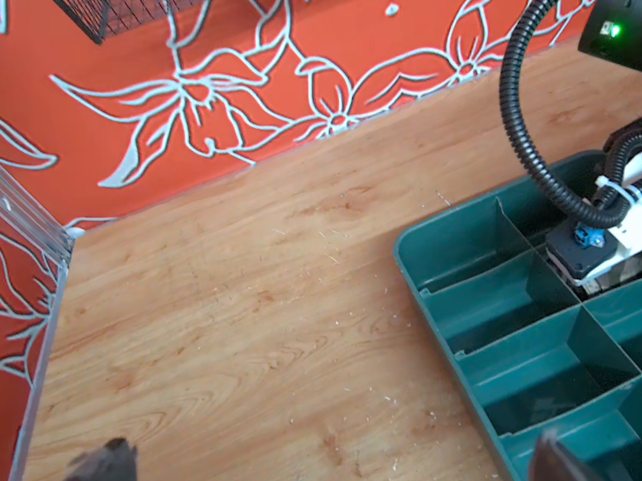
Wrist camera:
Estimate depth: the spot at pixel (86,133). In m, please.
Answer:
Close to 0.581m.
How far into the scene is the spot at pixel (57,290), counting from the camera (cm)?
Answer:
Looks like 65.9cm.
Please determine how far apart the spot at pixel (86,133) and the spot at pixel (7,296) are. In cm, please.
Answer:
Around 23.8cm, point to point.
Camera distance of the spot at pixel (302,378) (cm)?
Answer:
Maybe 41.7cm.
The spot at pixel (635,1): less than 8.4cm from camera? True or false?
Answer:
false
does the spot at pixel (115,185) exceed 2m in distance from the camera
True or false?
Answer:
false
